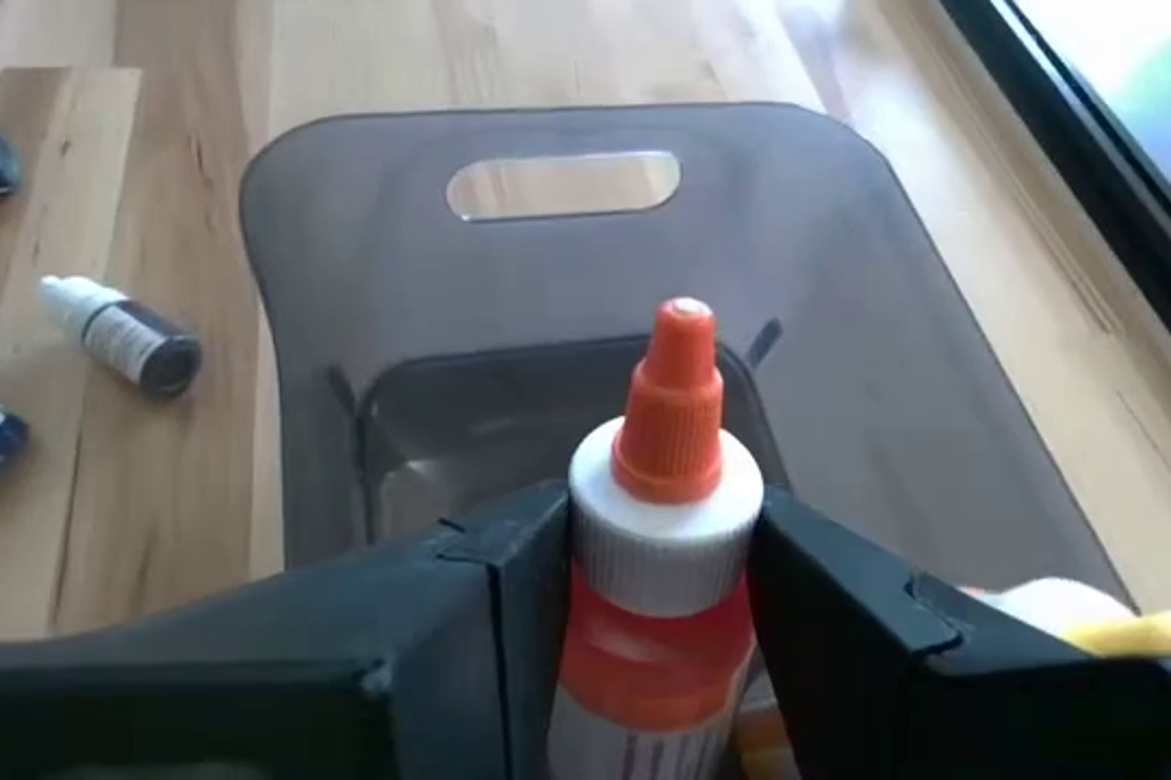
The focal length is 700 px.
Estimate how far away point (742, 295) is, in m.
0.239
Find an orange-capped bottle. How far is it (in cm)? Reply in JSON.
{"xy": [655, 510], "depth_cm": 9.0}
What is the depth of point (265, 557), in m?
0.176
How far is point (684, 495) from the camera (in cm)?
9.0
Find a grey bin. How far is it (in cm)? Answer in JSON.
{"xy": [545, 198], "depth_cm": 24.9}
